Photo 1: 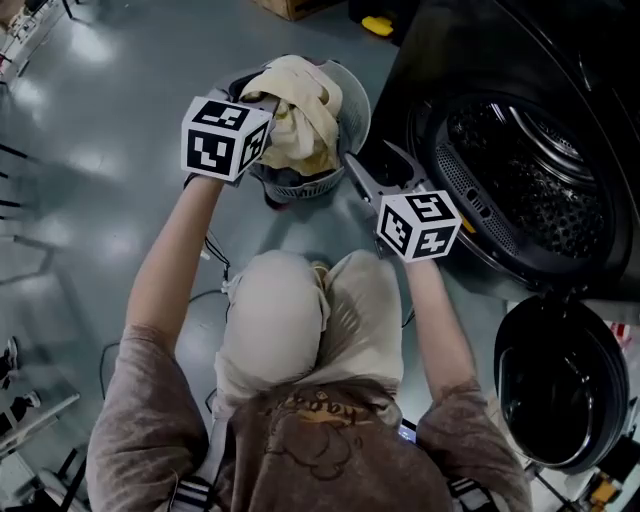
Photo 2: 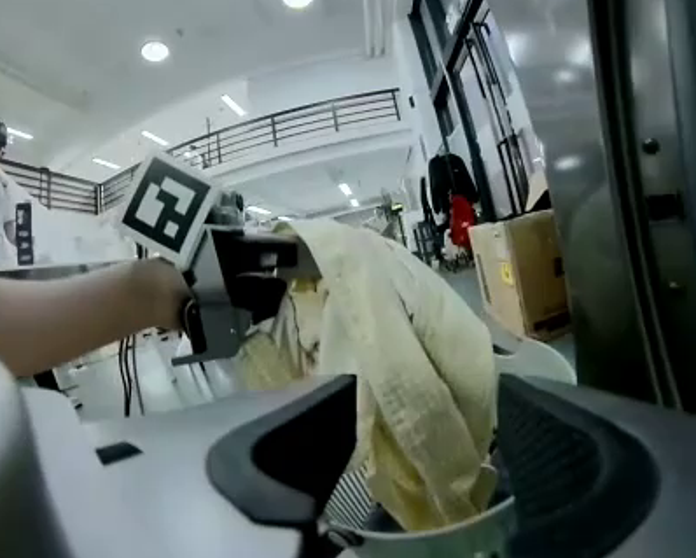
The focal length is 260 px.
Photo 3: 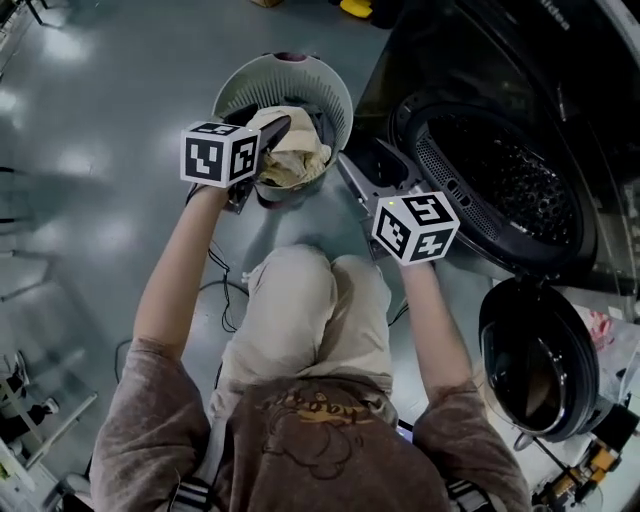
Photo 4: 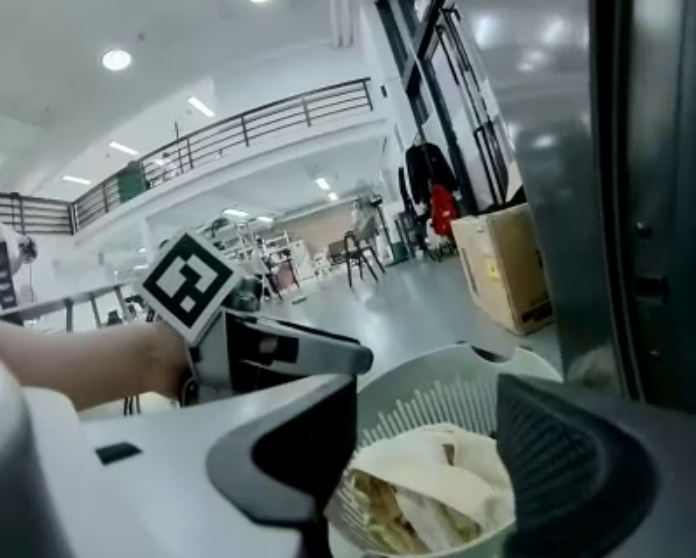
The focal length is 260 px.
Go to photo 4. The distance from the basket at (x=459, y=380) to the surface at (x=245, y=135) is 5.77 meters.
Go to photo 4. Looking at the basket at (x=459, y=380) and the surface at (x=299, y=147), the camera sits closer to the basket at (x=459, y=380).
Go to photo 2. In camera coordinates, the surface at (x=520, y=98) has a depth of 1.46 meters.
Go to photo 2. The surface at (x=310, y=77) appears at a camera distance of 4.83 meters.
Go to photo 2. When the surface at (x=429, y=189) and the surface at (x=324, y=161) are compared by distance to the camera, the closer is the surface at (x=429, y=189).
